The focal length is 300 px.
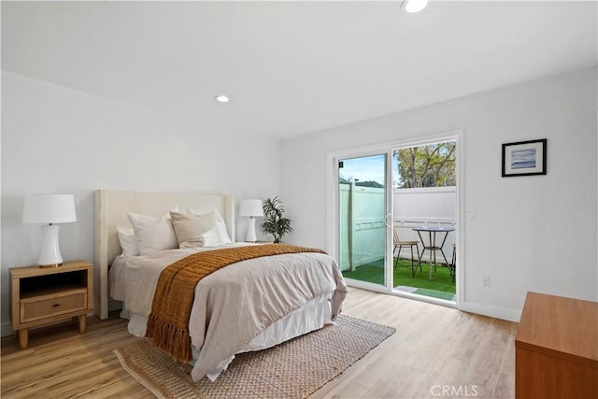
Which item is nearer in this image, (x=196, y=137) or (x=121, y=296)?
(x=121, y=296)

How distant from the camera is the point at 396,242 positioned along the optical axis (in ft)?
16.5

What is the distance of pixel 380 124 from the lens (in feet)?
13.1

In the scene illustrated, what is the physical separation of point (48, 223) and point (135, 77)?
1.52 m

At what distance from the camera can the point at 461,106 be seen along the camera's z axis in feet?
10.8

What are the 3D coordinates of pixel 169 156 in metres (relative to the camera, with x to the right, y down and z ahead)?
(-1.67, -0.55, 3.81)

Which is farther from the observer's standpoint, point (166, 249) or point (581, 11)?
point (166, 249)

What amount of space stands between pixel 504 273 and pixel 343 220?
2141mm

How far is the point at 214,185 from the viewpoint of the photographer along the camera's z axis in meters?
4.32

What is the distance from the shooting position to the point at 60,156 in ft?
9.67

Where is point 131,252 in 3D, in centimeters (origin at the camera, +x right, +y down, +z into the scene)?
(-175, 55, 308)

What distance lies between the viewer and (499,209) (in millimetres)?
3037

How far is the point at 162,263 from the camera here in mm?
2500

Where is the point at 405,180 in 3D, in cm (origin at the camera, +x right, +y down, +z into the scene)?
(234, -41, 652)

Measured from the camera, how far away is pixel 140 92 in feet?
10.2

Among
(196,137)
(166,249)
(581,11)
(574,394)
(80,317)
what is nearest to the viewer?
(574,394)

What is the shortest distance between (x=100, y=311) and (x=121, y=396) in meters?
1.60

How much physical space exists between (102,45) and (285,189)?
11.0ft

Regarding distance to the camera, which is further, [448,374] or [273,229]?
[273,229]

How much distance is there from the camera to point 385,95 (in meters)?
3.22

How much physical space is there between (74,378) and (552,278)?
396cm

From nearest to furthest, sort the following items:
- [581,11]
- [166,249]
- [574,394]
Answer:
[574,394]
[581,11]
[166,249]

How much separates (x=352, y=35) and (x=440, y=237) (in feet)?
15.5
